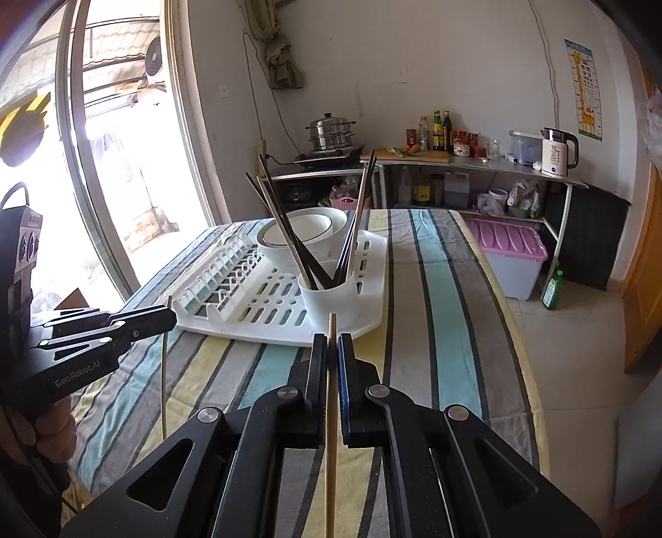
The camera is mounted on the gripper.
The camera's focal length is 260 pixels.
<question>Give the depth of the spot at pixel (290, 315) relative to the camera. Use m. No need to be exact. Digits only.</question>
<answer>0.34</answer>
<question>i need the depth for the cup @ (328, 304)
Use m. No need to be exact. Digits only.</question>
<answer>0.28</answer>
<question>How far back from the lens is the spot at pixel (377, 475) (m)? No need to be exact. Digits only.</question>
<answer>0.16</answer>
<question>What distance is the spot at pixel (227, 402) from the camera at (m)? No need to be exact. Digits only.</question>
<answer>0.24</answer>
<question>What's the distance from my viewpoint to the spot at pixel (346, 207) (m)? No need to be exact. Digits only.</question>
<answer>1.32</answer>
<question>I'd like the distance from the camera to the spot at pixel (323, 161). Use m. No need to be exact. Digits only.</question>
<answer>1.23</answer>
<question>Along the viewing direction, how far away is the spot at pixel (132, 250) (m)? No need to be exact. Digits only.</question>
<answer>2.87</answer>
<question>Range to the spot at pixel (308, 156) (m)? No need to be exact. Digits only.</question>
<answer>1.28</answer>
